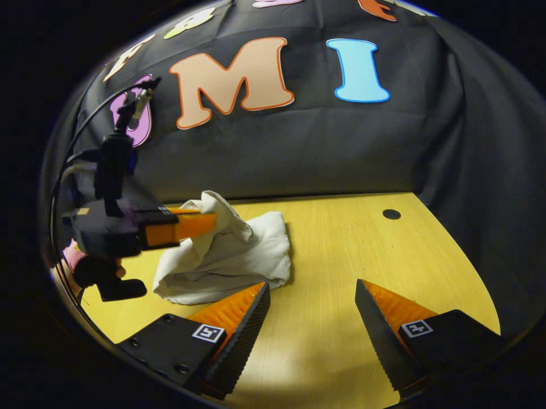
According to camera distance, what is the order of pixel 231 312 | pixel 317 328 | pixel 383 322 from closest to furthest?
pixel 383 322, pixel 231 312, pixel 317 328

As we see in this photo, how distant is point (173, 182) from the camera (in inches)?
25.95

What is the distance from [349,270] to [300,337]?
0.585ft

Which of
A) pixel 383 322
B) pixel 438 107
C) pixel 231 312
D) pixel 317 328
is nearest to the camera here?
pixel 383 322

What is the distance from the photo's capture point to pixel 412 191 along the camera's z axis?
0.49 m

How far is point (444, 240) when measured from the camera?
28.8 centimetres

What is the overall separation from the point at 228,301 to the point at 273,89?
54.9cm

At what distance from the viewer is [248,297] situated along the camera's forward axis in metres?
0.12

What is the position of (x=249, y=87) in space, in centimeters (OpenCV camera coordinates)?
(-8.8, -38.0, 42.5)

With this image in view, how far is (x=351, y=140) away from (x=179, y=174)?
24.21 inches

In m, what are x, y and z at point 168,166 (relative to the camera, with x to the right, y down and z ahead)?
(-0.417, -0.164, 0.613)

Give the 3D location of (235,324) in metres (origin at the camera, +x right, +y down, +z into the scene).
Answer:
(-0.027, 0.080, 0.085)

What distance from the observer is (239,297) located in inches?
4.76

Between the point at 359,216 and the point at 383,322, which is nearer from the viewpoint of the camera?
the point at 383,322

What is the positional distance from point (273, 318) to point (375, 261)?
0.24 metres

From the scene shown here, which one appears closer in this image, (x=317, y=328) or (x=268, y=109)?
(x=317, y=328)

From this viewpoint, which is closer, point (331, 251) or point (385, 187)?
point (331, 251)

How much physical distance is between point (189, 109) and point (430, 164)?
0.81 m

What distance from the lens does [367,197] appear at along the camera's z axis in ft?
1.73

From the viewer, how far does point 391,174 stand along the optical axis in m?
0.48

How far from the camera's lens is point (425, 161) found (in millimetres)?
418

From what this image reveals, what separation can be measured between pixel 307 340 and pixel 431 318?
0.767 ft

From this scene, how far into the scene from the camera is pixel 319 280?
0.31 metres
